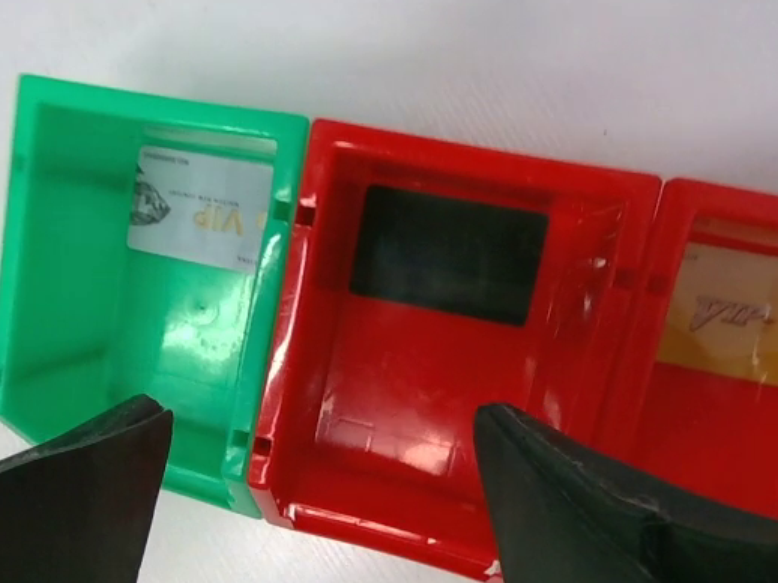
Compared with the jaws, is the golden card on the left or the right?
right
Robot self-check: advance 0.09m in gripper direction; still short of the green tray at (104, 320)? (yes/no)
yes
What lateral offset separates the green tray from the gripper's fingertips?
0.120m to the left
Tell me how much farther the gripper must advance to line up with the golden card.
roughly 0.088m
